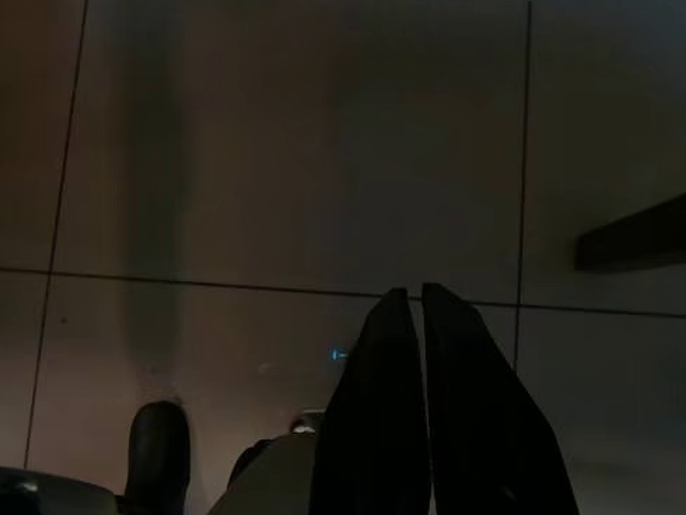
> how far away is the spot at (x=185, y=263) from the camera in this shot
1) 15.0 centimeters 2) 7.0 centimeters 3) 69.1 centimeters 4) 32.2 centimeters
3
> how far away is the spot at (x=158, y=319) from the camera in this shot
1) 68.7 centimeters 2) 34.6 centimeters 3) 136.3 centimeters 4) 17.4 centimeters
1
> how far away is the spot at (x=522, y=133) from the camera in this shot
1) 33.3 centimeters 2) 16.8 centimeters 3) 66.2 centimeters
3
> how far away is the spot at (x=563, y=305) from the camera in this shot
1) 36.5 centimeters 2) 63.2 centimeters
2
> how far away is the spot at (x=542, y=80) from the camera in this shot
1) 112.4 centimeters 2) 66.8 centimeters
2
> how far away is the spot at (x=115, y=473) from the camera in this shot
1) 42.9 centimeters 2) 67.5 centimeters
2
